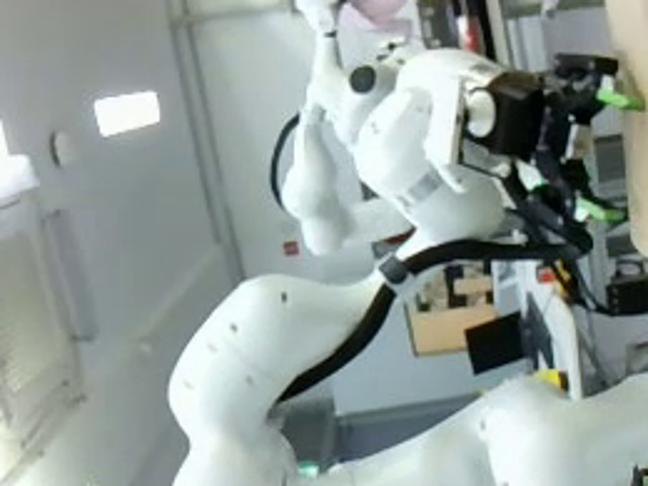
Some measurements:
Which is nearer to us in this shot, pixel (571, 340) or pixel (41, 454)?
pixel (571, 340)
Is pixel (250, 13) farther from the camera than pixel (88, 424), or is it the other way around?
pixel (250, 13)
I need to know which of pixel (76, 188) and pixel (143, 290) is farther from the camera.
pixel (143, 290)
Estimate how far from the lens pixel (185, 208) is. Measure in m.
5.34
